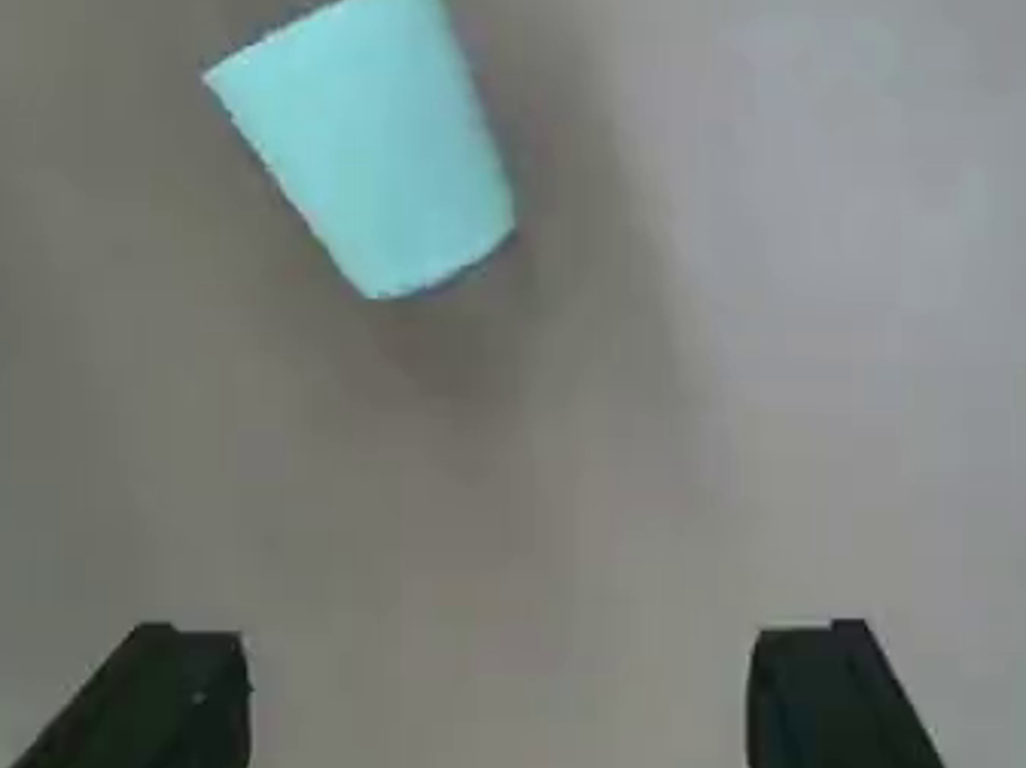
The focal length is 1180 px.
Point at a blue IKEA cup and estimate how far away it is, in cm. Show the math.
Location: (351, 99)
Opposite edges: (310, 12), (444, 279)
Size in the image = √((444 - 310)² + (279 - 12)²) = 299 px
Physical size ≈ 8.6 cm
Depth = focal length × physical size / size in the image = 1180 × 8.6 / 299 = 33.9 cm
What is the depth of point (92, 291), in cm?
40.8
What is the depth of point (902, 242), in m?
0.39
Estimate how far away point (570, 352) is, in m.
0.40
